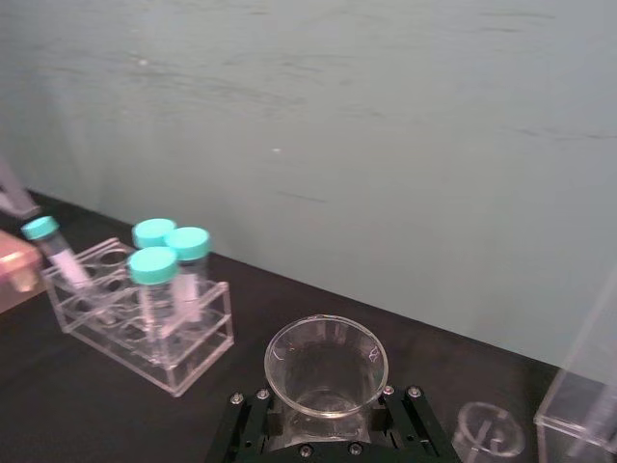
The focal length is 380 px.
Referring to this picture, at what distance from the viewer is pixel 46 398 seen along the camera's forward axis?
0.31m

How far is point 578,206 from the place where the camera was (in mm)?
521

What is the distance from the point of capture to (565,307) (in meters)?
0.60

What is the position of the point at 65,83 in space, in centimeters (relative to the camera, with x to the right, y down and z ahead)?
(-63.8, -39.4, 99.3)

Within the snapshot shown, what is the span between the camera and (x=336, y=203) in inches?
28.80

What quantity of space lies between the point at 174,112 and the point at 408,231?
568mm

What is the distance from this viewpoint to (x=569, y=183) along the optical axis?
0.52 metres

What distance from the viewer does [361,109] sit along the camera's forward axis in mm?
624

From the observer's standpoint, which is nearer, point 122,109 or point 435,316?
point 435,316

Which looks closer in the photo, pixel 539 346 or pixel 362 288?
pixel 539 346

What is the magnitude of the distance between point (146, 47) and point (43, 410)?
74.5 centimetres

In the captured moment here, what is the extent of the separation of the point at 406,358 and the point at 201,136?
2.153ft

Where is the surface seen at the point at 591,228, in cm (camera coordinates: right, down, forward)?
(39.7, -0.6, 52.5)

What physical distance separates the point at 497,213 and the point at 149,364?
52.2 cm

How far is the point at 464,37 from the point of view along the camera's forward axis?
1.652ft

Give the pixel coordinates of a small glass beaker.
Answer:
(487,430)

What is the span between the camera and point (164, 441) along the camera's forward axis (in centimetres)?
28.7

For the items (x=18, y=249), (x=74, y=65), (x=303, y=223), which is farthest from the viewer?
(x=74, y=65)
